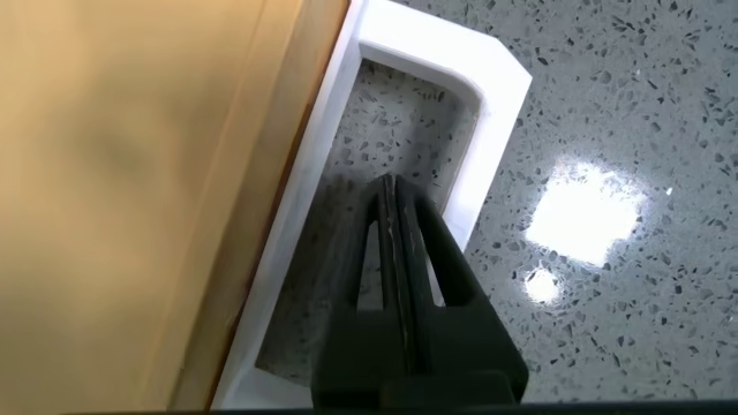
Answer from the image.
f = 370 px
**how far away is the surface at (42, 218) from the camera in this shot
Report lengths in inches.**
Around 3.6 inches

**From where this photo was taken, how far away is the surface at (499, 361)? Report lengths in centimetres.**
Around 7.7 centimetres

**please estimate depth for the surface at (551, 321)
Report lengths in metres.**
Around 0.150 metres

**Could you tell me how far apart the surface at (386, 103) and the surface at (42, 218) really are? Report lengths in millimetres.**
Around 116 millimetres

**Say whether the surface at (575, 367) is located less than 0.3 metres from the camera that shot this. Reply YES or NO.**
YES

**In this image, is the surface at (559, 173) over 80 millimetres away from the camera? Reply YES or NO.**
YES

